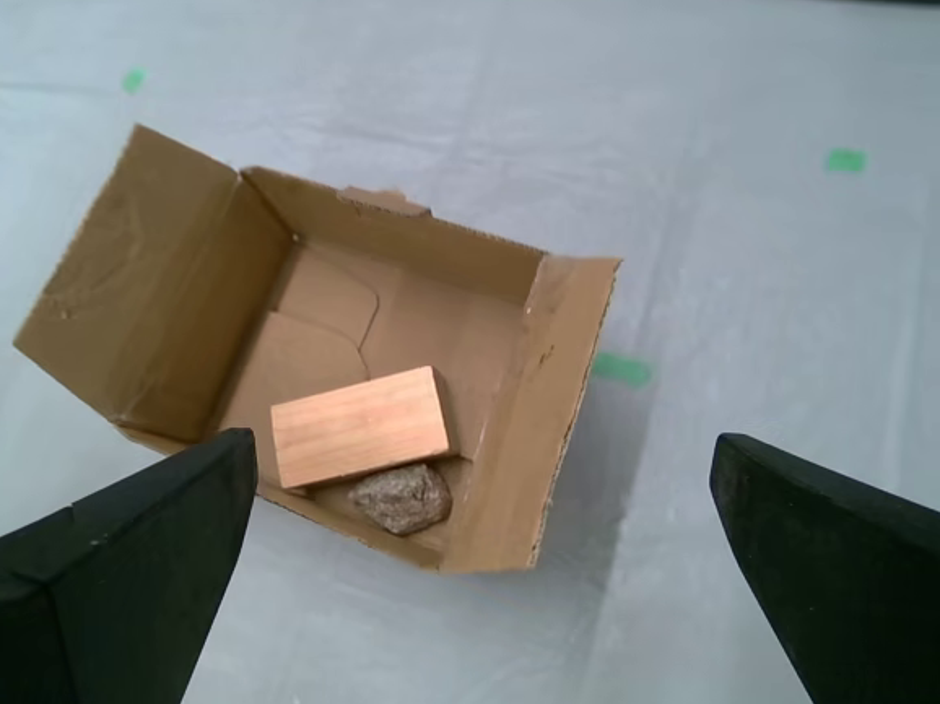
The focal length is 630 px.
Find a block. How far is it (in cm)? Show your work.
Pixel: (384, 421)
Edge pixels: (276, 447), (440, 410)
Size in pixels = √((440 - 276)² + (447 - 410)²) = 168 px
Real size ≈ 12.1 cm
Depth = focal length × real size / size in pixels = 630 × 12.1 / 168 = 45.4 cm
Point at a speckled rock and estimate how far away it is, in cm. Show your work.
Pixel: (407, 498)
Edge pixels: (365, 512), (445, 486)
Size in pixels = √((445 - 365)² + (512 - 486)²) = 84 px
Real size ≈ 6.0 cm
Depth = focal length × real size / size in pixels = 630 × 6.0 / 84 = 45.0 cm
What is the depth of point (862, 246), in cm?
46.5
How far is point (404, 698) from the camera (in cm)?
42.2
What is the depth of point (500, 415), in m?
0.35
